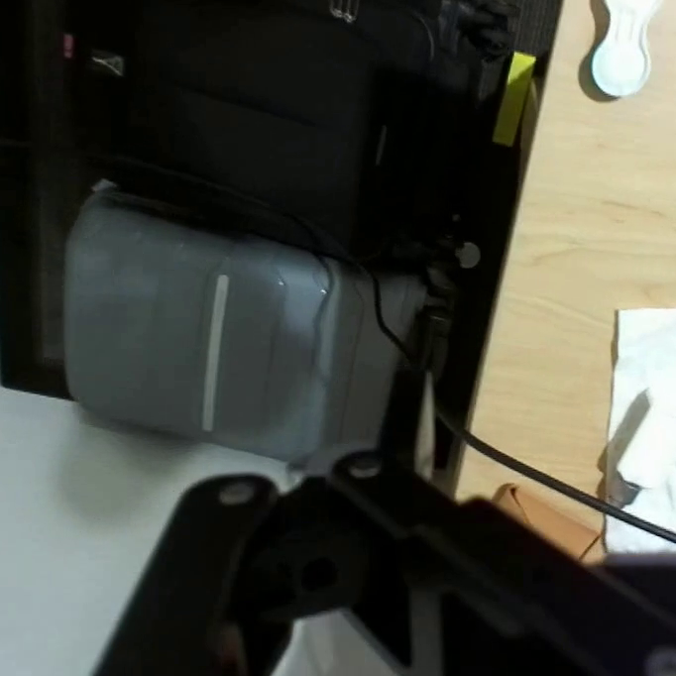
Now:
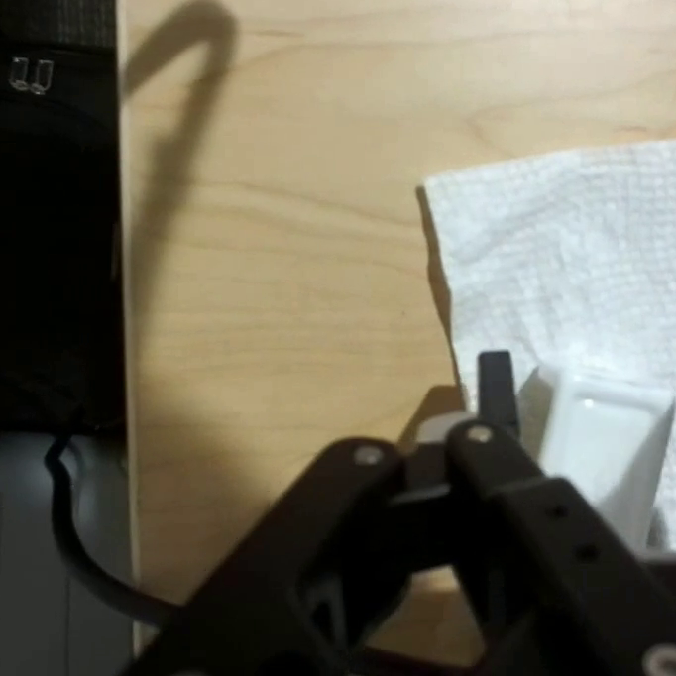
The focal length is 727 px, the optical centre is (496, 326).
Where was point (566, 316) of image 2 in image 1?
[665, 372]
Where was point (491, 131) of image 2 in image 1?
[652, 292]
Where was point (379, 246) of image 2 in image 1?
[593, 330]
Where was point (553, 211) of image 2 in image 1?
[671, 330]
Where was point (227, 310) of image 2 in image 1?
[527, 343]
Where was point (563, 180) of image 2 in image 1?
out of view
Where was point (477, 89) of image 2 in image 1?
[651, 275]
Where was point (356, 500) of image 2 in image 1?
on the gripper
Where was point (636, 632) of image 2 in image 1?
on the gripper
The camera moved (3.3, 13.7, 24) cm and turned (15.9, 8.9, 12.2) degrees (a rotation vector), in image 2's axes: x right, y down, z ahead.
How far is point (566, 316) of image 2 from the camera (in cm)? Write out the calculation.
Match in image 1: (665, 372)
Lens distortion: small
Without the rotation = (665, 372) rotated by (-15.9, -8.9, -12.2) degrees = (583, 552)
Shift in y = 552 - 316 = 236 px
Pixels from centre = 552 - 326 = 226 px
Depth = (focal length * move down - pixels from centre * move ahead) / shift = (727 * 13.7 - 226 * 24) / 236 = (9959.9 - 5424) / 236 = 4535.9 / 236 = 19.2 cm
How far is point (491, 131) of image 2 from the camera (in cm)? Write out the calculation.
Match in image 1: (652, 292)
Lens distortion: small
Without the rotation = (652, 292) rotated by (-15.9, -8.9, -12.2) degrees = (550, 474)
Shift in y = 474 - 131 = 343 px
Pixels from centre = 474 - 326 = 148 px
Depth = (focal length * move down - pixels from centre * move ahead) / shift = (727 * 13.7 - 148 * 24) / 343 = (9959.9 - 3552) / 343 = 6407.9 / 343 = 18.7 cm
